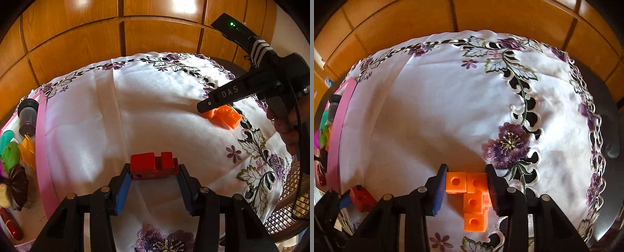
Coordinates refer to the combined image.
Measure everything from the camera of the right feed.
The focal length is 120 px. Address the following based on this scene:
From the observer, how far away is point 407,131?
144 millimetres

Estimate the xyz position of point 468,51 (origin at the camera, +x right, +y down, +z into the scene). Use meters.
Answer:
(0.004, -0.161, 0.188)

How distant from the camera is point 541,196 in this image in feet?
0.207

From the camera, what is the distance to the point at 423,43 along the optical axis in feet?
0.706

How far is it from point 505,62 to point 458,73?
0.289ft

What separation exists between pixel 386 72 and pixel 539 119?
297 millimetres

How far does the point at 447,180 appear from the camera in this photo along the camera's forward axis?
100 mm

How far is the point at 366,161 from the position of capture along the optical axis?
131 millimetres

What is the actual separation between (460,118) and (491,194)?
96mm

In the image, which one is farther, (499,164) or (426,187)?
(499,164)

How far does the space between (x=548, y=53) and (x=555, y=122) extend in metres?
0.201

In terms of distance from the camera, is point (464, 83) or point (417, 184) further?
point (464, 83)

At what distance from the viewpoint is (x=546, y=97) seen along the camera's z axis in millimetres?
147

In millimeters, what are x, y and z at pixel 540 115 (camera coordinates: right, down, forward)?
(100, -28, 138)

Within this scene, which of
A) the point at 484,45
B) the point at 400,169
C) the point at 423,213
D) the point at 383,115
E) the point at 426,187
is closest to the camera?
the point at 423,213

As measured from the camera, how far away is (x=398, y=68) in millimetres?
190

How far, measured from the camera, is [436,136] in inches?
5.52
